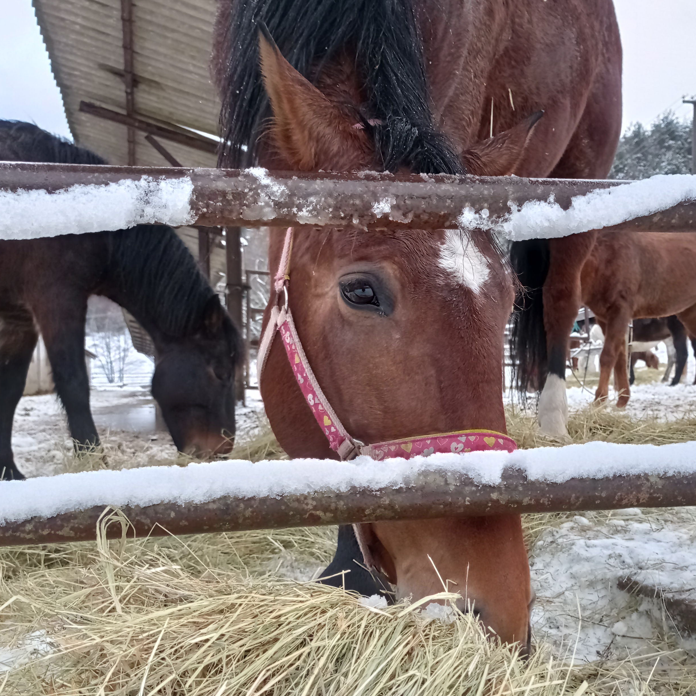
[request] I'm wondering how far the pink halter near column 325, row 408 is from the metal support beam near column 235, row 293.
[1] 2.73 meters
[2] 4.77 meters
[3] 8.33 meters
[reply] [1] 2.73 meters
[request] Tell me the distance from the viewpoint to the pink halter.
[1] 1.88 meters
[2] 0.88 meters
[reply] [2] 0.88 meters
